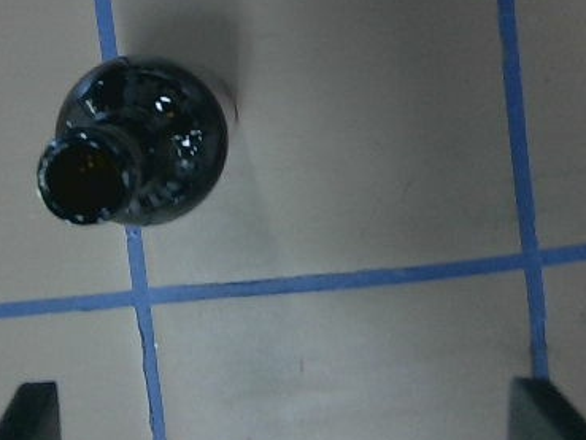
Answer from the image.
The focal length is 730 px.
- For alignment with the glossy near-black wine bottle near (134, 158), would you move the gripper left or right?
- left
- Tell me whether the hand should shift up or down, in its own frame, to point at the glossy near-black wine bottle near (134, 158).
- up
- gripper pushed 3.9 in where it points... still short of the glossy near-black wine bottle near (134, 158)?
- no
